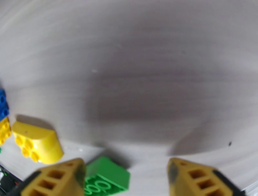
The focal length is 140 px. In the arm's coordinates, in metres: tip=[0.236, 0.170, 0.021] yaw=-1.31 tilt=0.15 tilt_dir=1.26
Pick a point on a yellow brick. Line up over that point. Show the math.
Yellow brick: pixel (37, 141)
Where the gripper would land: (133, 154)
Offset right in the picture ≈ -0.078 m
Offset up in the picture ≈ 0.013 m
Picture right, in the arm's axes = (cos(yaw), sin(yaw)) = (cos(-1.31), sin(-1.31)) = (0.258, -0.966)
Picture up, in the arm's axes = (-sin(yaw), cos(yaw)) = (0.966, 0.258)
Move = offset right · picture right + offset up · picture up = -0.078 · (0.258, -0.966) + 0.013 · (0.966, 0.258) = (-0.008, 0.079) m
Target = tip + move = (0.236, 0.170) + (-0.008, 0.079) = (0.228, 0.249) m
Length of the move = √((-0.008)² + 0.079²) = 0.079 m
Lined up to begin with (within 0.02 m)? 0.079 ≥ 0.02, so no
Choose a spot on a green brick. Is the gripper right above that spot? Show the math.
Green brick: pixel (106, 180)
Where the gripper would land: (133, 154)
Offset right in the picture ≈ -0.016 m
Offset up in the picture ≈ -0.007 m
Picture right, in the arm's axes = (cos(yaw), sin(yaw)) = (cos(-1.31), sin(-1.31)) = (0.258, -0.966)
Picture up, in the arm's axes = (-sin(yaw), cos(yaw)) = (0.966, 0.258)
Move = offset right · picture right + offset up · picture up = -0.016 · (0.258, -0.966) + (-0.007) · (0.966, 0.258) = (-0.011, 0.014) m
Target = tip + move = (0.236, 0.170) + (-0.011, 0.014) = (0.225, 0.184) m
Length of the move = √((-0.011)² + 0.014²) = 0.018 m
Lined up (within 0.02 m)? 0.018 < 0.02, so yes
